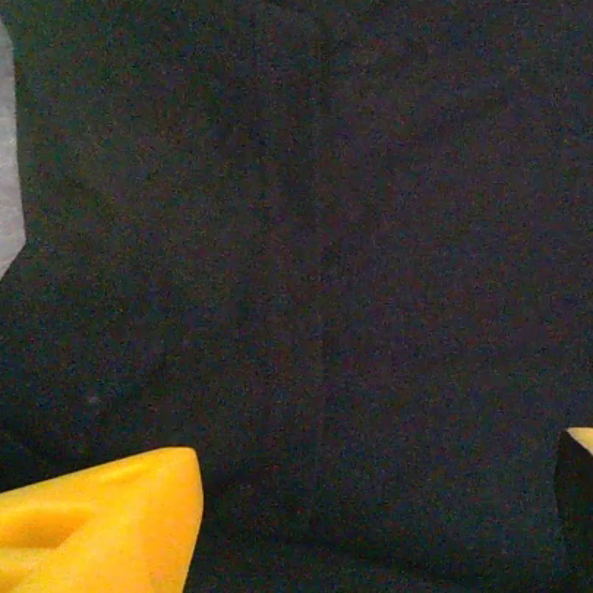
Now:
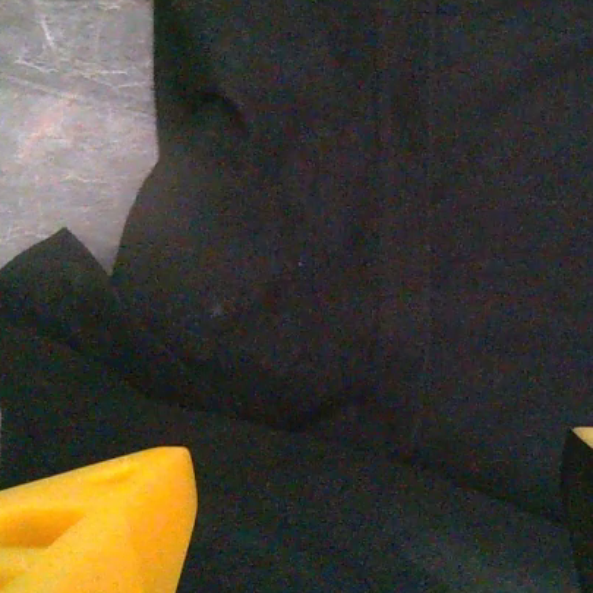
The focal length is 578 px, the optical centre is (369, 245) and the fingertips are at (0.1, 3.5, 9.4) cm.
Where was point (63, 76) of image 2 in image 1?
out of view
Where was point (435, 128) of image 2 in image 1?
[323, 193]
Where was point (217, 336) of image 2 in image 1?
[91, 427]
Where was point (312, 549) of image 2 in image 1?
out of view
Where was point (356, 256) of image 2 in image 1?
[243, 331]
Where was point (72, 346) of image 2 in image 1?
out of view
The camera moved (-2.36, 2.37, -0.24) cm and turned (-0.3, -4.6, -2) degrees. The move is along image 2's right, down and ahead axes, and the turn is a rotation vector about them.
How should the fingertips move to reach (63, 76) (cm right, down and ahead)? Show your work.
Match in image 1: out of view, so can't triangulate
Estimated depth ≈ 17.5 cm
Right of the camera ≈ -9.4 cm
Down from the camera ≈ -5.2 cm
From the fingertips = (right, down, depth) − fingertips = (-9.4, -5.2, 17.5) − (0.1, 3.5, 9.4) = (-9.5, -8.7, 8.1) cm
Between the fingers? no
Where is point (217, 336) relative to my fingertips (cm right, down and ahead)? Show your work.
Match in image 1: (91, 427)
Lens distortion: small
Corrected for the turn = (91, 427) rotated by (0.3, 4.6, 2) degrees = (141, 409)
Shift in x = 141 − 217 = -76 px
Pixels from centre = 141 − 369 = -228 px
Depth = (focal length × move right − pixels from centre × move ahead) ÷ shift = (578 × (-2.36) − (-228) × (-0.24)) ÷ (-76) = (-1364.08 − 54.72) ÷ (-76) = -1418.8 ÷ (-76) = 18.7 cm
Right of the camera = (x − centre x) × depth ÷ focal length = (217 − 369) × 18.7 ÷ 578 = -4.9 cm
Down from the camera = (y − centre y) × depth ÷ focal length = (336 − 245) × 18.7 ÷ 578 = 2.9 cm
From the fingertips = (right, down, depth) − fingertips = (-4.9, 2.9, 18.7) − (0.1, 3.5, 9.4) = (-5.0, -0.6, 9.3) cm
Between the fingers? no
